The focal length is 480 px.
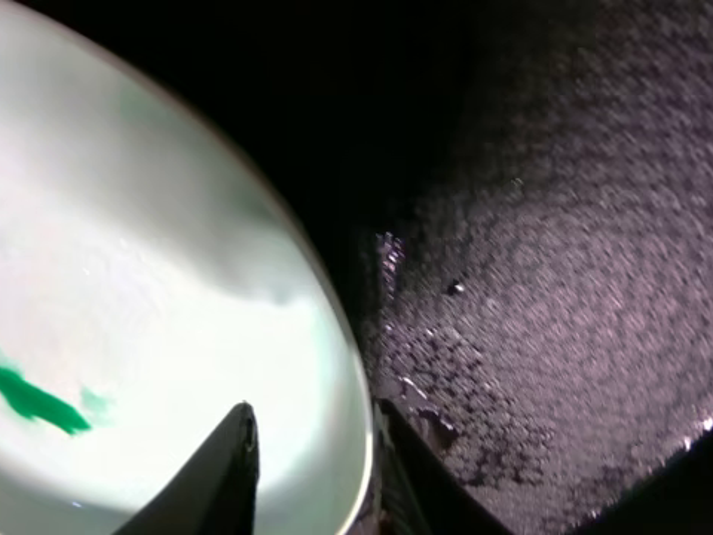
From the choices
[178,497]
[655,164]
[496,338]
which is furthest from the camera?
[496,338]

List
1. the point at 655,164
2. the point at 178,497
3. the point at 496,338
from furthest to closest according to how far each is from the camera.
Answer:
the point at 496,338
the point at 655,164
the point at 178,497

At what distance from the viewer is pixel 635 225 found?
93mm

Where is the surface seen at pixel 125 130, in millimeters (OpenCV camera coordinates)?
(-43, -26, 86)

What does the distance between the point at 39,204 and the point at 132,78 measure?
0.121ft

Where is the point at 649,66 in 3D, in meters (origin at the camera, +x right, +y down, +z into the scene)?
(0.045, -0.031, 0.079)

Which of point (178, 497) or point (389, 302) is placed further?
point (389, 302)

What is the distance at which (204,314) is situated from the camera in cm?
10.5

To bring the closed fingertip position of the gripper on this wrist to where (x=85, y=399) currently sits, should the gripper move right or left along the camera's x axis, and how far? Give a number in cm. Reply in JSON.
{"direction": "left", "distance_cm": 6.3}

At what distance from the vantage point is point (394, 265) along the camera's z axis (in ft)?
0.333

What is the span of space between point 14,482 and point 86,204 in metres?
0.103

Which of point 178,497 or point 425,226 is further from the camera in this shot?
point 425,226

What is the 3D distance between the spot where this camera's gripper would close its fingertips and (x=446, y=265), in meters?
0.046

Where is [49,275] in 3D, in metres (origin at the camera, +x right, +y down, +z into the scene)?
(-0.071, 0.002, 0.104)

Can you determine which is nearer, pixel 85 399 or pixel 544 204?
pixel 544 204

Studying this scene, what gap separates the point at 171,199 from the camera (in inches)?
3.64

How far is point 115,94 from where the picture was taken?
8.3 centimetres

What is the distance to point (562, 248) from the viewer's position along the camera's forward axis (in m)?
0.097

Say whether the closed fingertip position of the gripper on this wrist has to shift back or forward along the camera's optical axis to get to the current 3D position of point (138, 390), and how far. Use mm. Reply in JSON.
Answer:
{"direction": "forward", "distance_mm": 25}

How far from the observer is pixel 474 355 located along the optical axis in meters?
0.113

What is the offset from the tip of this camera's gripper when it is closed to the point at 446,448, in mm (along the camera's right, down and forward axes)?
(34, 13, 36)

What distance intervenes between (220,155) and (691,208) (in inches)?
3.29

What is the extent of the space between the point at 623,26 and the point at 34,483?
0.184 m

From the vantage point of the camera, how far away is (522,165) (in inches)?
3.53

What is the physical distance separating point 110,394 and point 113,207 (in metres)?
0.055

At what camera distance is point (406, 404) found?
0.124 metres

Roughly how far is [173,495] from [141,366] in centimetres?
6.4
